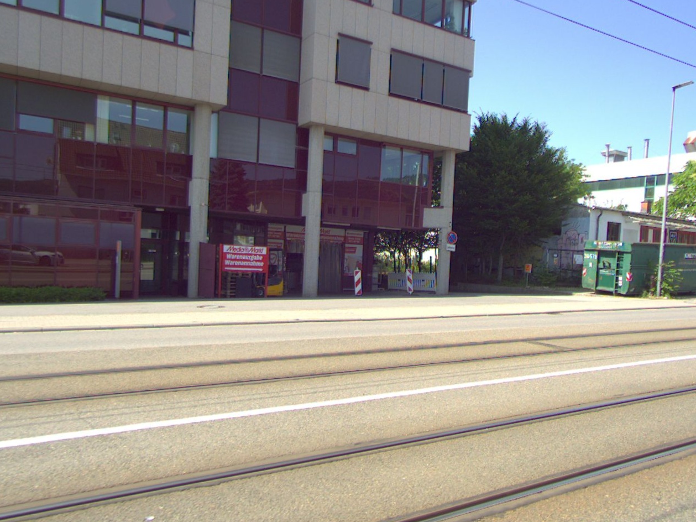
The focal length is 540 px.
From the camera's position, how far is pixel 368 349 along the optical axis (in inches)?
302

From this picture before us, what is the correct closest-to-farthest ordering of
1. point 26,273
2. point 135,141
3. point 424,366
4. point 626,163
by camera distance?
point 424,366 < point 26,273 < point 135,141 < point 626,163

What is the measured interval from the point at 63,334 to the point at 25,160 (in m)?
12.1

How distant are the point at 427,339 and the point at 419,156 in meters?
19.9

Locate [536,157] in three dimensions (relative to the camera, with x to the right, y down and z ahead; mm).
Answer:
(10065, -5310, 29585)

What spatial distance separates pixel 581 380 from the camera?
20.3 feet

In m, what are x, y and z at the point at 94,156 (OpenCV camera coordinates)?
(-9.18, -3.64, 19.47)

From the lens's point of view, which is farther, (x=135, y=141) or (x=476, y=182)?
(x=476, y=182)

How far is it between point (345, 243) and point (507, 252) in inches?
470

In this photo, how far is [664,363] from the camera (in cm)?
737

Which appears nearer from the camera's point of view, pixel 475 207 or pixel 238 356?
pixel 238 356

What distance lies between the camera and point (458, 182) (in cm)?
3114

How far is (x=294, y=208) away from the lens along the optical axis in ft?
78.0

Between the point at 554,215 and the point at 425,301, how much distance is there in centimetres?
1620

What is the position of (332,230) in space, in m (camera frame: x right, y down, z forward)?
(-0.88, -1.61, 30.52)

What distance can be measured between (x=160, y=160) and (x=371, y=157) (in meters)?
9.78

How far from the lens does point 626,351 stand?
8277 millimetres

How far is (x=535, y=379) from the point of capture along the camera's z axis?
6161 mm

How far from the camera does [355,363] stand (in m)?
6.68

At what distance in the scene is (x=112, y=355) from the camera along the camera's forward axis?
649 centimetres

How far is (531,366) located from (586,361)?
1.10 m

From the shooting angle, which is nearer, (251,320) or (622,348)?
(622,348)

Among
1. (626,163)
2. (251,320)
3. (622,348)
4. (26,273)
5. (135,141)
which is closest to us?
(622,348)
